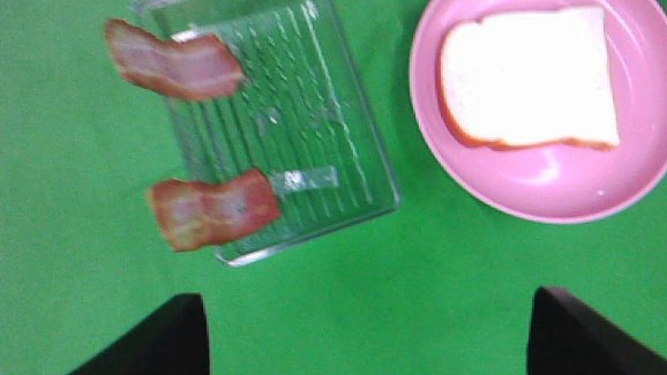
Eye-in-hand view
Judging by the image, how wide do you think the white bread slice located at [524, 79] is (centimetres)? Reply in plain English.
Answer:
I'd estimate 13.0 cm.
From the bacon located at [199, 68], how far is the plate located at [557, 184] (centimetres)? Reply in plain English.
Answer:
About 29.3 cm apart.
